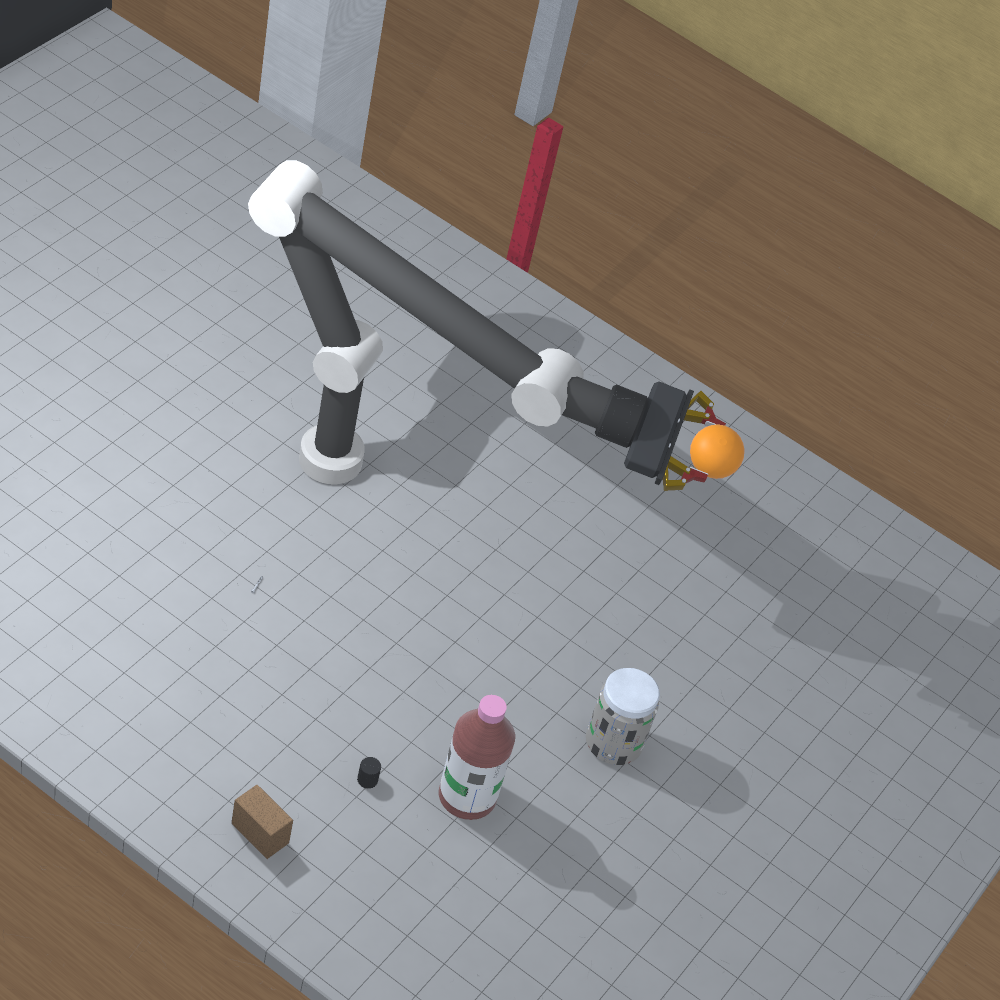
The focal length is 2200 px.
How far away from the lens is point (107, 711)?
2.54m

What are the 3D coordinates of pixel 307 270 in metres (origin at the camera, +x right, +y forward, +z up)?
(-0.229, 2.611, 0.272)

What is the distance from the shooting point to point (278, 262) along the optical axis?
308.7 centimetres

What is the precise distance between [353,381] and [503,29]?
8.175 feet

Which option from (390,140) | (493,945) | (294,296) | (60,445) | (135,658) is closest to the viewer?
(493,945)

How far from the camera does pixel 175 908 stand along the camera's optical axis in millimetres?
3373

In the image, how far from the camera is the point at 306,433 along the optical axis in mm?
2836

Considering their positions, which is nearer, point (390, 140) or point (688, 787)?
point (688, 787)

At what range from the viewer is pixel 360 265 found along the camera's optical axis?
8.374ft

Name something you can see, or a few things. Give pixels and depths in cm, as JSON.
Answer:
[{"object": "cap", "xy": [369, 772], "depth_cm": 251.3}, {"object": "bottle", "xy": [477, 760], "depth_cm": 244.1}]

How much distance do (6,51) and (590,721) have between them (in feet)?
4.60

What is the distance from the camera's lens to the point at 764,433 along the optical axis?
3027mm

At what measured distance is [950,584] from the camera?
114.16 inches

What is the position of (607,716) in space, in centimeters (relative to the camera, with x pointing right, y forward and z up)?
(12.5, 255.4, -25.1)

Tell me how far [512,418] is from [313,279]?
44.7cm

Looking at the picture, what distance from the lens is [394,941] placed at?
2.41 meters

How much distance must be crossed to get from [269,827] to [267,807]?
0.085ft

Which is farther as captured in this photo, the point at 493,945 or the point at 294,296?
the point at 294,296
